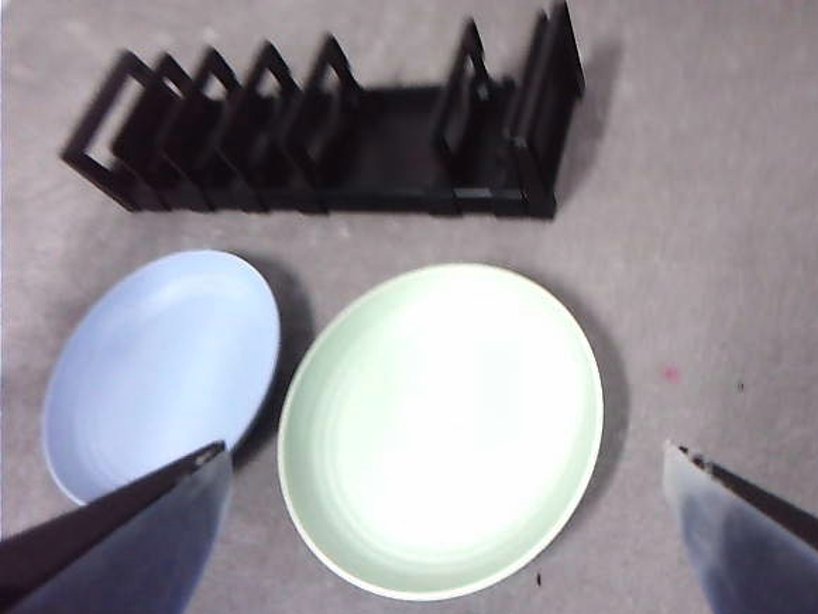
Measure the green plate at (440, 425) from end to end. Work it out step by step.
Physical size ≈ 20.0 cm
Endpoints: (440, 266), (440, 599)
Apparent size = 599 − 266 = 333 px
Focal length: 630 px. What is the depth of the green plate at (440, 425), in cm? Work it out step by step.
Depth = focal length × physical size ÷ apparent size = 630 × 20.0 ÷ 333 = 37.8 cm
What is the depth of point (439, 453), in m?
0.381
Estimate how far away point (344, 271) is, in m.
0.468
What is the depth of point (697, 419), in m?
0.341
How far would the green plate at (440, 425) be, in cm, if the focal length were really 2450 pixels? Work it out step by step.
Depth = focal length × physical size ÷ apparent size = 2450 × 20.0 ÷ 333 = 147.1 cm
